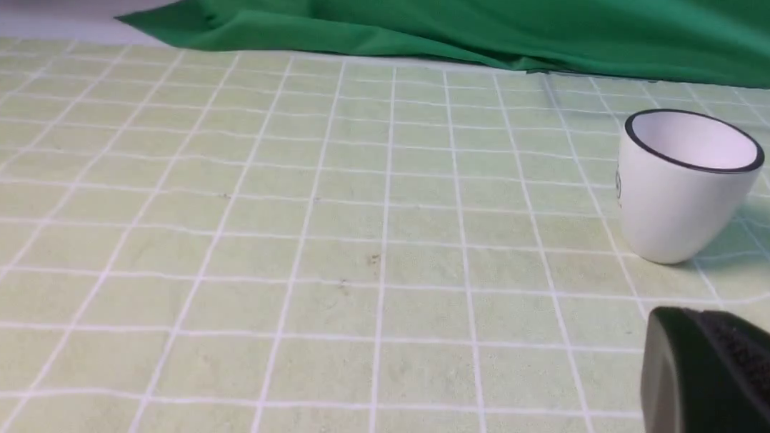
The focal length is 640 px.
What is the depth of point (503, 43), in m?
0.623
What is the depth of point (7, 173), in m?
0.394
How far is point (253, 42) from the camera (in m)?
0.592
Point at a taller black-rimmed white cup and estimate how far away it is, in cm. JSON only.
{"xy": [685, 203], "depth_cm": 34.6}
